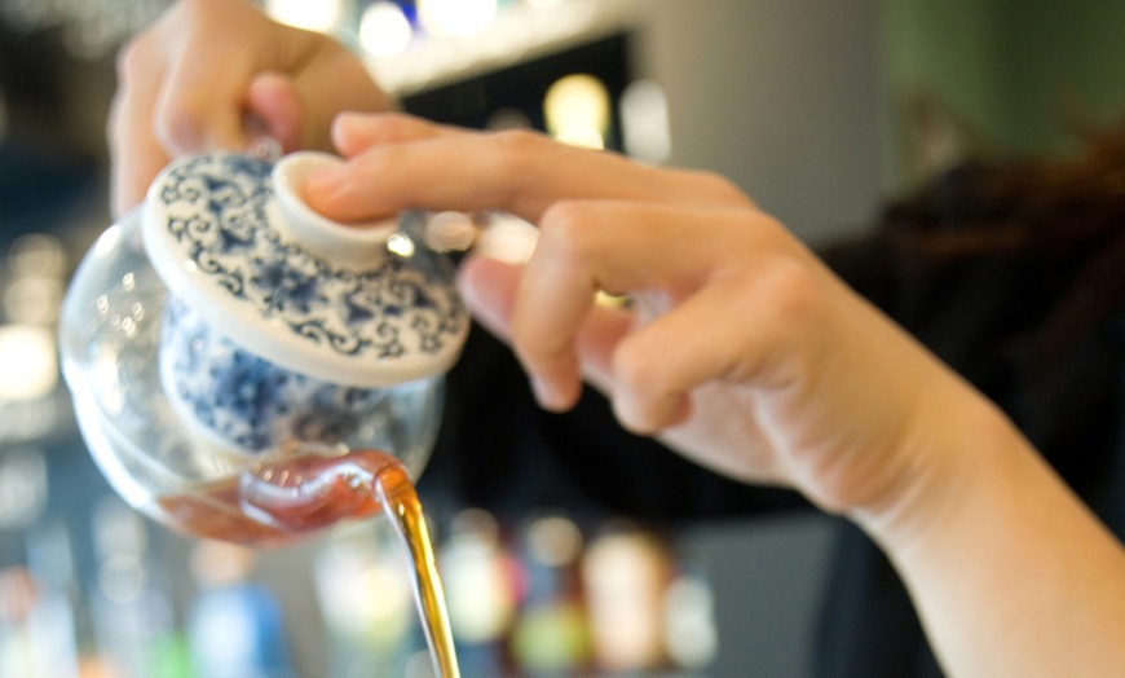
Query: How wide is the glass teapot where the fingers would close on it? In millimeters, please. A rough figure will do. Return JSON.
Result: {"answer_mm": 93}
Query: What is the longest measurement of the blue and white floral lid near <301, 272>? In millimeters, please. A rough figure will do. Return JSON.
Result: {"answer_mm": 80}
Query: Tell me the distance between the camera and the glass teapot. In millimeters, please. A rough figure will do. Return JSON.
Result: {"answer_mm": 341}
